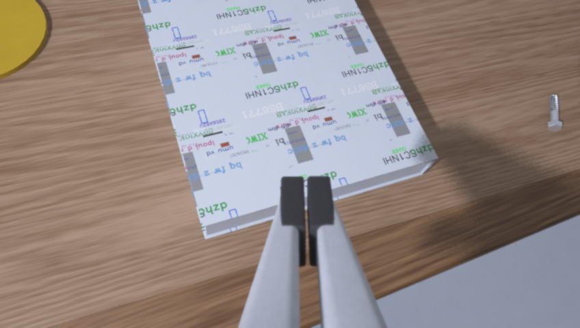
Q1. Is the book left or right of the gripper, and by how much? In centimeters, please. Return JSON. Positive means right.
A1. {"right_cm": -1.3}

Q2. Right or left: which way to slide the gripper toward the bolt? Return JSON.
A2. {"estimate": "right"}

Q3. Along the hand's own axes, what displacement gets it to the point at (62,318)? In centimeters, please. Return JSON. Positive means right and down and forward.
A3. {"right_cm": -13.1, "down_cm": 11.6, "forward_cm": 4.4}

